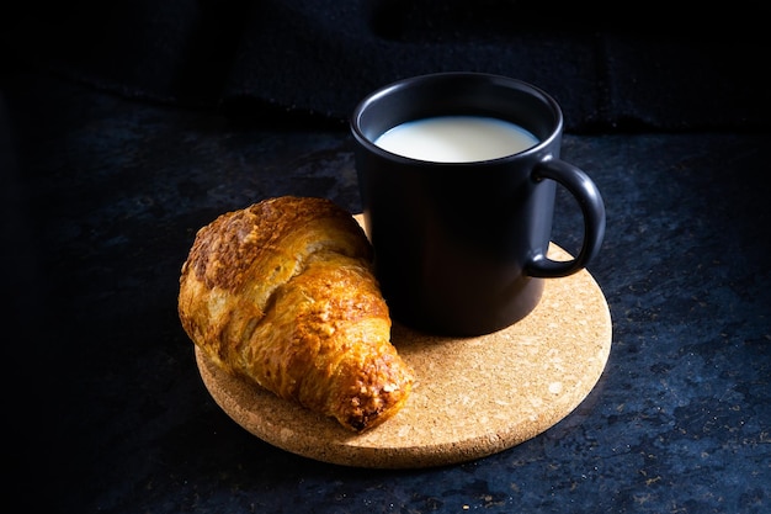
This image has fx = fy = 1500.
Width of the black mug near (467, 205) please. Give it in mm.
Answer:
111 millimetres
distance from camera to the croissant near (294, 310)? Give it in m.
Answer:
0.606 metres
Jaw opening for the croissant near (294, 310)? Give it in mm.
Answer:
79 millimetres
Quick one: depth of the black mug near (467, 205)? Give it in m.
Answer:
0.620 metres
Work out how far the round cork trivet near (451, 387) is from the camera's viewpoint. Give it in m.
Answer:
0.628 metres
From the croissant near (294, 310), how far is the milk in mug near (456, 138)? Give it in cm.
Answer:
11.4 centimetres
